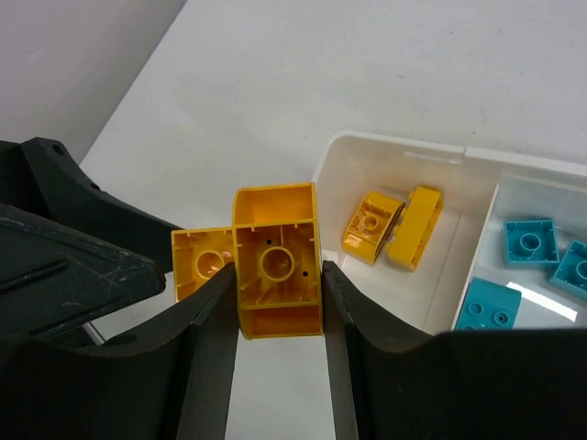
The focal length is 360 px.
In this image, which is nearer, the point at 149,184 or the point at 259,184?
the point at 259,184

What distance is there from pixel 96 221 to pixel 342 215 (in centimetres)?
18.9

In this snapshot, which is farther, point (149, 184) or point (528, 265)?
point (149, 184)

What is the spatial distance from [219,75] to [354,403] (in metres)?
0.491

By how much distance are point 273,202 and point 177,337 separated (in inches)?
3.33

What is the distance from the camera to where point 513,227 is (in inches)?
10.59

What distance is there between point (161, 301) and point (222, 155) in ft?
0.606

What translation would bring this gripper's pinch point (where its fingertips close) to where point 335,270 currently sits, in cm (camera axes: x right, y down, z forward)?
(1.9, -0.2, -2.0)

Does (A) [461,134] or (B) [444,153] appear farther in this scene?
(A) [461,134]

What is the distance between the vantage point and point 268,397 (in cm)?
32.9

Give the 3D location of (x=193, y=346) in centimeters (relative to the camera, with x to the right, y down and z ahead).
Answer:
(-2.1, 2.6, 7.6)

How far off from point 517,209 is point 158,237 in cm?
24.9

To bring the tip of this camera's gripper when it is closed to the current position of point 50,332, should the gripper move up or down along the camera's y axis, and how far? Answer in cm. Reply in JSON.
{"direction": "down", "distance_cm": 2.2}

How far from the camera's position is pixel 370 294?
1.043 ft

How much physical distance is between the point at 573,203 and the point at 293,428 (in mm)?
274

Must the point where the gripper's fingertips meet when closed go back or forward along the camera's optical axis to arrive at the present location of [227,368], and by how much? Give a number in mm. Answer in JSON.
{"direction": "back", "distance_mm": 40}

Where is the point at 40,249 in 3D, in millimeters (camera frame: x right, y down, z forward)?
(-95, 10, 134)

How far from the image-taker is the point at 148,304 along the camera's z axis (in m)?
0.419

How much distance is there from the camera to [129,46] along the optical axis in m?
0.604

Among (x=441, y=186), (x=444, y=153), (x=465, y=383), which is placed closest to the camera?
(x=465, y=383)

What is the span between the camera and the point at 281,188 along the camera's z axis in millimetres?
146

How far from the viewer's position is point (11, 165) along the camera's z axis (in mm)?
195

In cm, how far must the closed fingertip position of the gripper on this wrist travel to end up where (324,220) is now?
14.7

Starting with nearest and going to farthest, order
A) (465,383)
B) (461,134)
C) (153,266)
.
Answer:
(465,383)
(153,266)
(461,134)

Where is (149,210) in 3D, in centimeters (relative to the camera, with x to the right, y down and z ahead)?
(-18.8, -1.6, 46.4)

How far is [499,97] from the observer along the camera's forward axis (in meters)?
0.324

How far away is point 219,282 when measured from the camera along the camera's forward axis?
117 millimetres
